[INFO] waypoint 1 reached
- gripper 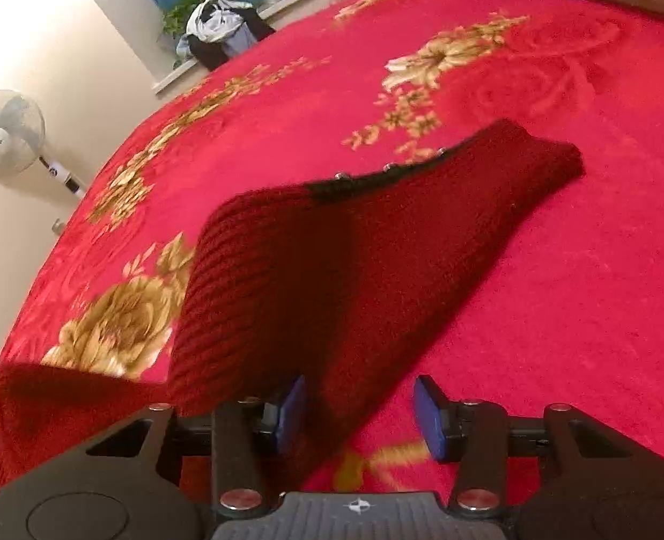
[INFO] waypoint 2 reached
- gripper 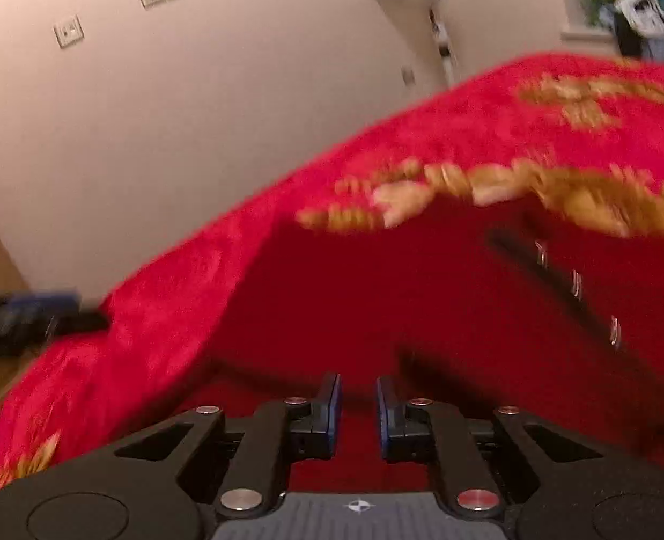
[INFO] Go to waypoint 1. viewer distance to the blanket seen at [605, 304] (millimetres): 142
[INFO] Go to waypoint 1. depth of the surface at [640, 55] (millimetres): 242
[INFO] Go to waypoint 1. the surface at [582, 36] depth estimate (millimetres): 300
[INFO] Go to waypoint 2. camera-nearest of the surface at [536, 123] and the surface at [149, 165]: surface at [536, 123]
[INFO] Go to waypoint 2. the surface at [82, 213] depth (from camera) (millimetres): 1151
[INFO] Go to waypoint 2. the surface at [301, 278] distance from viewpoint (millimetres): 361
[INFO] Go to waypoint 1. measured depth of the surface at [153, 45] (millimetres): 1609
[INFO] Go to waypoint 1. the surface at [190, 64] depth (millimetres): 1511
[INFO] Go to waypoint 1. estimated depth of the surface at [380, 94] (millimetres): 385
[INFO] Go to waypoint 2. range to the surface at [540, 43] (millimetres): 1480
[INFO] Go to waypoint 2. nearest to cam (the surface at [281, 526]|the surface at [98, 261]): surface at [281, 526]
